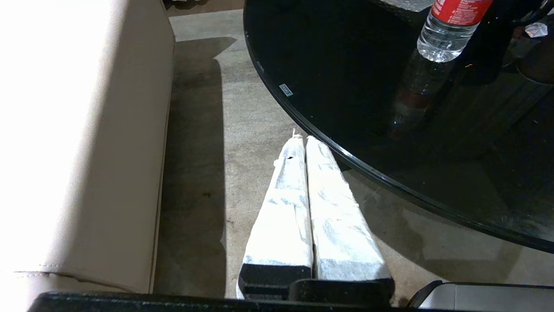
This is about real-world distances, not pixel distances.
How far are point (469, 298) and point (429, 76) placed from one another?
33.4 cm

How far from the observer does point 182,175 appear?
0.838m

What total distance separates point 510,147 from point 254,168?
24.03 inches

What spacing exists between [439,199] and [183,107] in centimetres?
88.0

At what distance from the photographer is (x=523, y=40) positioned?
441mm

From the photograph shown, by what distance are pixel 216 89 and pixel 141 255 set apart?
0.678m

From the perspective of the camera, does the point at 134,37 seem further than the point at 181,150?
No

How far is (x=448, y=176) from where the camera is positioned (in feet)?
1.042

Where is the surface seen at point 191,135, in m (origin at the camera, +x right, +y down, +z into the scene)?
(-0.277, -0.084, 0.915)

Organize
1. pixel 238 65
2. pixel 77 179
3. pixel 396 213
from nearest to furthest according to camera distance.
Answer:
pixel 77 179, pixel 396 213, pixel 238 65

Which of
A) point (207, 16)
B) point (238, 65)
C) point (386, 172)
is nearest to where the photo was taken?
point (386, 172)

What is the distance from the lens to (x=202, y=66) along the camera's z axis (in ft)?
3.595

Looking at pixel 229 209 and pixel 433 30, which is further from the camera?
pixel 229 209

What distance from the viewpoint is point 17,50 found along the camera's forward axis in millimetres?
474

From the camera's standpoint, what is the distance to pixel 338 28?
1.572ft

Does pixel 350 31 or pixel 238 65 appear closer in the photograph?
pixel 350 31

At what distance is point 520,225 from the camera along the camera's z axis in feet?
0.930

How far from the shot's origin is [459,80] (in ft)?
1.317

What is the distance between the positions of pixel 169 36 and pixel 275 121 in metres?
0.420

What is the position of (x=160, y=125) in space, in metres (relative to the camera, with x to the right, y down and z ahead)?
(-0.279, -0.088, 0.676)

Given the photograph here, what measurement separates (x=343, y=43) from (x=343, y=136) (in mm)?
193

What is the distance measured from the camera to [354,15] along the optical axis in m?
0.498

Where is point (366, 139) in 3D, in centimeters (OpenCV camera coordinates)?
(11.2, -2.7, 34.9)
